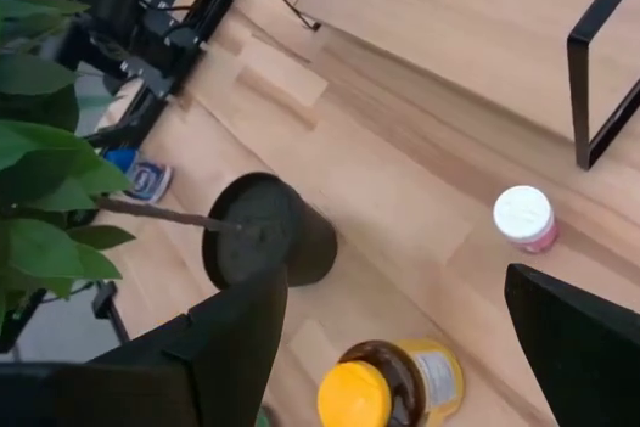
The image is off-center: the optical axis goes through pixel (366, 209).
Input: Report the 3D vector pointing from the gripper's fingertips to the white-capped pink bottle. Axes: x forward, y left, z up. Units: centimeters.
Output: (16.5, -9.9, 1.2)
